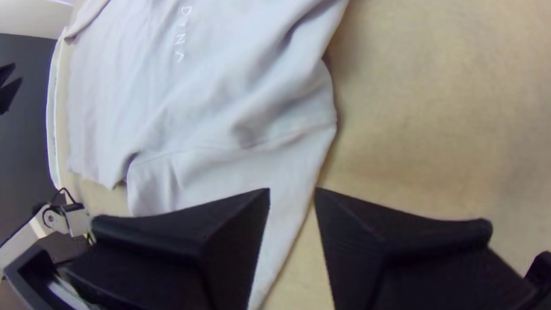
distance camera the surface at (x=375, y=85)
(in m) Digits only.
=> 0.118
Could you estimate how far the surface at (x=251, y=95) is from the camera in m? Digits only.
=> 0.152
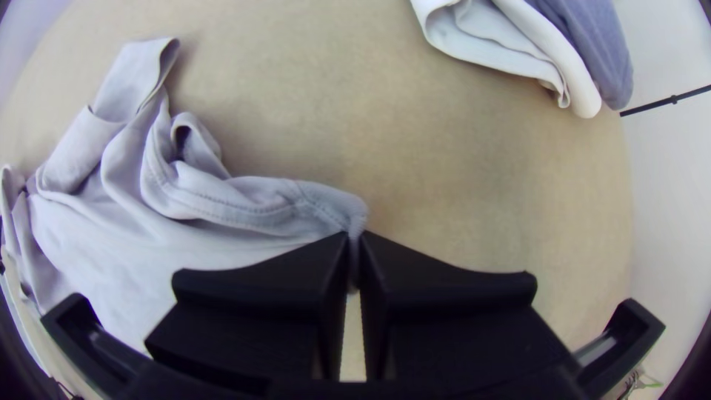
distance camera the surface at (x=372, y=170)
(in m) Digits only.
=> 0.140
Could you estimate how far the surface at (x=425, y=76) is from the camera in m? Digits only.
=> 0.147
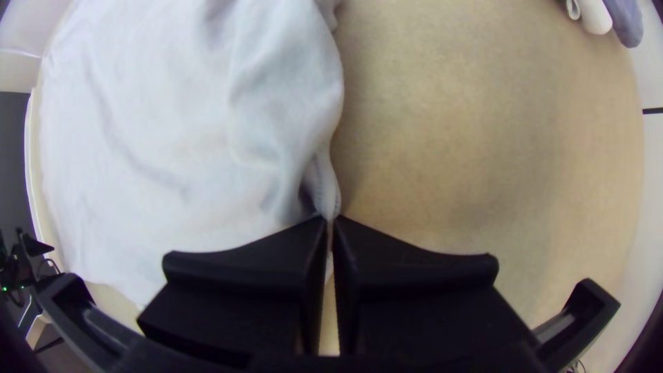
distance camera the surface at (x=420, y=176)
(in m) Digits only.
=> 0.107
Could you estimate how far the surface at (x=434, y=215) is from the camera in m? Digits only.
=> 0.107
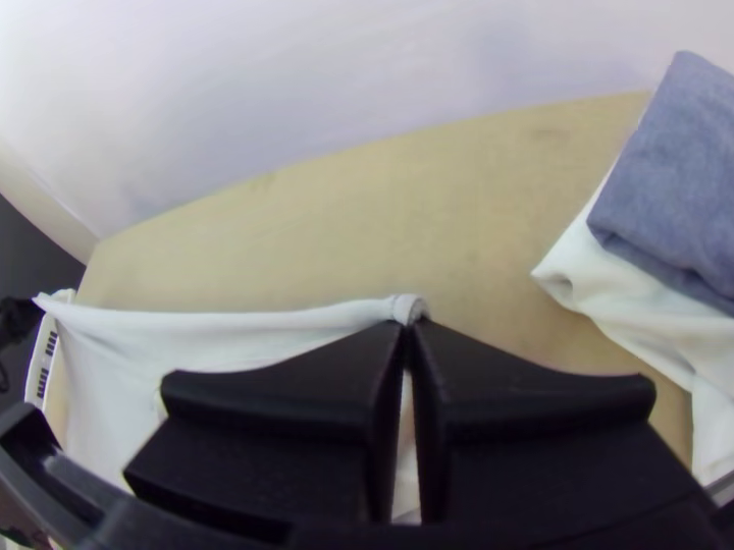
distance camera the surface at (x=635, y=358)
(in m) Digits only.
=> 0.146
Could you estimate how far the surface at (x=509, y=97) is from the camera in m? Digits only.
=> 0.355
